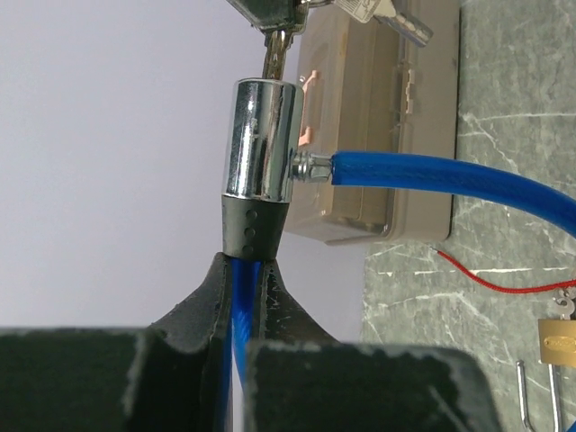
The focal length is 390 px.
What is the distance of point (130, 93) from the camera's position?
69.4cm

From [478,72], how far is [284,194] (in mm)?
581

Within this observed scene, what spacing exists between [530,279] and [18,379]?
527mm

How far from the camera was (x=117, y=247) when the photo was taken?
0.66m

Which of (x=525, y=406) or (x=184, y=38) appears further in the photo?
(x=184, y=38)

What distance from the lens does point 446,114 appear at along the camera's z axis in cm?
60.3

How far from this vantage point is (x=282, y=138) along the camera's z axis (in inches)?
4.93

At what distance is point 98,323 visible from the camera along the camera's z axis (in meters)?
0.64

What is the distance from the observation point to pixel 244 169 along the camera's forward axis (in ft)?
0.41

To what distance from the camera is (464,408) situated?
31 millimetres

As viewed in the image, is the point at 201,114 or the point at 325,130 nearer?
the point at 325,130

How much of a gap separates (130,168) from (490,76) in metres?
0.59

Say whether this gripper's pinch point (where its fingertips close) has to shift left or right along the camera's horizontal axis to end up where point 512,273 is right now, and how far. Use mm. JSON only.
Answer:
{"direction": "right", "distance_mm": 286}

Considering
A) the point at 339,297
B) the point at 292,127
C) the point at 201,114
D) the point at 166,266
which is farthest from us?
the point at 339,297

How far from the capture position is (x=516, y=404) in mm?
449

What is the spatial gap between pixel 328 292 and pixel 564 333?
16.90 inches

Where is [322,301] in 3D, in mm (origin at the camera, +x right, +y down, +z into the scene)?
(67, 168, 772)

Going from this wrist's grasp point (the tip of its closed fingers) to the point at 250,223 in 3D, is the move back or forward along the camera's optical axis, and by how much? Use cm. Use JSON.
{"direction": "back", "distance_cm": 2.1}

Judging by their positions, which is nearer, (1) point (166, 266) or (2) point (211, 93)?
(1) point (166, 266)

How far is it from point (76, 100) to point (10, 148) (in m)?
0.14

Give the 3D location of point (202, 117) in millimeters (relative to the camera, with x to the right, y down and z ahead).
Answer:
(-165, -188, 737)

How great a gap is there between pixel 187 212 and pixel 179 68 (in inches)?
10.89

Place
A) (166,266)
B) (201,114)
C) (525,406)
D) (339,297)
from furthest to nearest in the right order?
(339,297)
(201,114)
(166,266)
(525,406)

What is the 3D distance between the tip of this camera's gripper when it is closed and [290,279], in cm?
61.7

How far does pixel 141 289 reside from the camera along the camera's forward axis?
0.67 m

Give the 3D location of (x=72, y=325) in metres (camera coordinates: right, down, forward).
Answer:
(-0.357, 0.181, 0.621)

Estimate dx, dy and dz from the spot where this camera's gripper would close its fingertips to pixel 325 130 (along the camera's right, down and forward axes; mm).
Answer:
(68, -146, 435)
